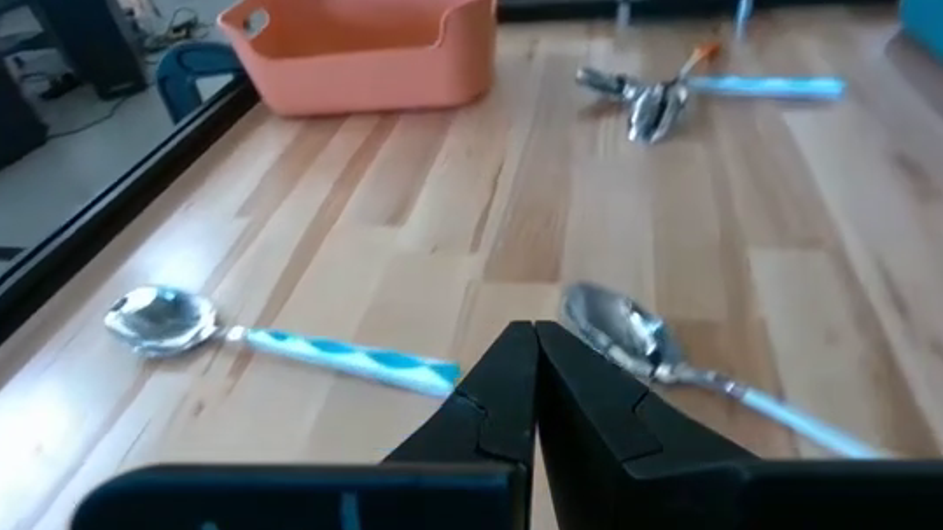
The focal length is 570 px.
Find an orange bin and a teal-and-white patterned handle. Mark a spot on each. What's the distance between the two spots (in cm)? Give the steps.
Orange bin: at (359, 37), depth ≈ 51.9 cm
Teal-and-white patterned handle: at (424, 375), depth ≈ 22.6 cm
Difference across the image ≈ 26.1 cm
Depth difference = 51.9 - 22.6 = 29.3 cm
Distance = sqrt(difference across the image^2 + depth difference^2) = sqrt(26.1^2 + 29.3^2) = 39.2 cm
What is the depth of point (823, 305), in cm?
23.9
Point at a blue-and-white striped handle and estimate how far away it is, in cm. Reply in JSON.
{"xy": [824, 88], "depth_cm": 37.3}
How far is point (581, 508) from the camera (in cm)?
7.4
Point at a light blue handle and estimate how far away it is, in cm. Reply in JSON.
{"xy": [758, 401], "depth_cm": 20.4}
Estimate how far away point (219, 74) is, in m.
0.484
